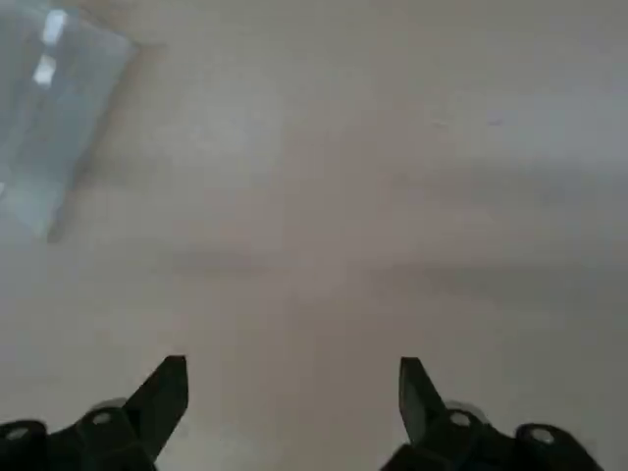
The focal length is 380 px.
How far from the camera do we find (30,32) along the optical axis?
348 millimetres

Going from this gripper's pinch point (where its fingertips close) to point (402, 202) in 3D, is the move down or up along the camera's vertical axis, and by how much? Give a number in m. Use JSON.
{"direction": "up", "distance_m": 0.085}

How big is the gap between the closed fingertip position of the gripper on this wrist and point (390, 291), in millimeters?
219

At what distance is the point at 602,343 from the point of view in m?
0.34

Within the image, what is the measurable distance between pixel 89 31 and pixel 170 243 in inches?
8.08

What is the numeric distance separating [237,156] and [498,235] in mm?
245

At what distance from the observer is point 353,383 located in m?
0.39

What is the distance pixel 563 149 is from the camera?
1.014ft

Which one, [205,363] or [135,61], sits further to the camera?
[205,363]

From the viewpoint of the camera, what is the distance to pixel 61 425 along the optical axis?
0.47 m

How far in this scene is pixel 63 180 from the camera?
38.0cm

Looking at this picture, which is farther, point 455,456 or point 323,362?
point 323,362

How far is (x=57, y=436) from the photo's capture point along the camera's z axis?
0.10m

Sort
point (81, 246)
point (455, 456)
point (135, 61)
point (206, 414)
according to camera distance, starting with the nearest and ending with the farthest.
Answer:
point (455, 456) < point (135, 61) < point (81, 246) < point (206, 414)

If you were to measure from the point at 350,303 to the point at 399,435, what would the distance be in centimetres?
15.5

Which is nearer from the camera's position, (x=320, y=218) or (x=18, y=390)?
(x=320, y=218)

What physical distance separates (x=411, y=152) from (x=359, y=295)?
5.54 inches

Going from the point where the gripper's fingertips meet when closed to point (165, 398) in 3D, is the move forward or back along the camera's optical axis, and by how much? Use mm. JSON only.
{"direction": "back", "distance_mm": 34}

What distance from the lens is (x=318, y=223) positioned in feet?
1.17

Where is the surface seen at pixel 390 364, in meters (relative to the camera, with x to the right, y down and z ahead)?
(0.074, 0.123, 0.379)

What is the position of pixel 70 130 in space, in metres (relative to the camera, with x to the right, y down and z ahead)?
(-0.238, -0.107, 0.366)

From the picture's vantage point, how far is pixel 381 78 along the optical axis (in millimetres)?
317

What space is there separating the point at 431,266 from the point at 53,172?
0.38 meters

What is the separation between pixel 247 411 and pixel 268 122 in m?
0.31

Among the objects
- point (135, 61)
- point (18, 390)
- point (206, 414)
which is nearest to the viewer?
point (135, 61)

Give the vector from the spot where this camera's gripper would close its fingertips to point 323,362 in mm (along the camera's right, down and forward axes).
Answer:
(16, 74, 234)

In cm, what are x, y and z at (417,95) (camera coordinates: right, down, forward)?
(8.5, -12.1, 31.6)
